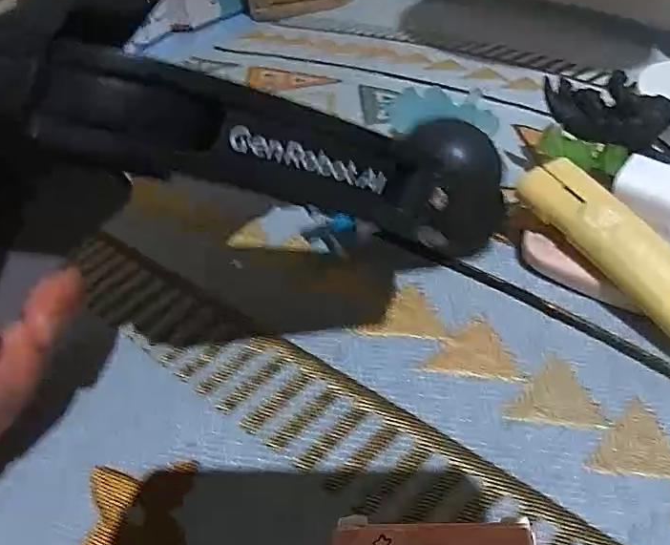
How far from the camera would you say the surface at 161,380 is?
(A) 18 cm (B) 4 cm (C) 9 cm (D) 35 cm
-> A
Measure the straight-line distance from the surface at 667,143 to the surface at 631,58.
(A) 23 cm (B) 14 cm
-> B
Along the viewing direction, how far away is the surface at 631,58?
(A) 18 cm (B) 66 cm (C) 35 cm
-> C
Can you estimate how far the surface at 402,534 is from the surface at 418,446?
(A) 9 cm (B) 2 cm (C) 4 cm (D) 1 cm
-> C
Which one's nearer, the surface at 418,446 or the surface at 412,246?
(A) the surface at 418,446 (B) the surface at 412,246
-> A
Tell me how far into the scene the surface at 402,534 sits, measured from the camera.
(A) 10 cm (B) 21 cm
-> A
Judging by depth only, is the surface at 667,143 nearer to the viewer than the surface at 512,261?
(A) Yes (B) No
-> B
